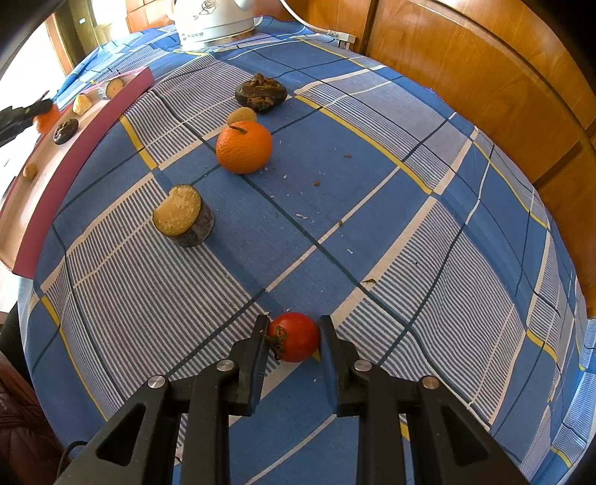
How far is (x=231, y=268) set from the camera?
135 mm

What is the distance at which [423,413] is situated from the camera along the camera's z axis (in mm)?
53

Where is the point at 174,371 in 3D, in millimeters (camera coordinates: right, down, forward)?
(-70, 65, 110)

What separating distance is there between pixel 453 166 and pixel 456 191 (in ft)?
0.12

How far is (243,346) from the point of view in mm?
92

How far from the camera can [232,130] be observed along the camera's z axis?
129 mm

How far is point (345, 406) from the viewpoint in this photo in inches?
2.55

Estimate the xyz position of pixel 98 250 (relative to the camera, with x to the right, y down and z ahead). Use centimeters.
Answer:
(-14.8, -0.8, 12.7)

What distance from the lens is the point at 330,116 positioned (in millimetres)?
186

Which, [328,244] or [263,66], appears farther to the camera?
[263,66]

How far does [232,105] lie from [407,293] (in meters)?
0.23

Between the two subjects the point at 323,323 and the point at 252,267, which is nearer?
the point at 323,323

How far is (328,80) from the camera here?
21.0cm

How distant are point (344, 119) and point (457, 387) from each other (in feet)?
0.81

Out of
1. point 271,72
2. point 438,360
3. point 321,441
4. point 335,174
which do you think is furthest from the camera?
point 271,72

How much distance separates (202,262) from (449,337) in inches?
6.90

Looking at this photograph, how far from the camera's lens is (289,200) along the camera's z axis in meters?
0.15
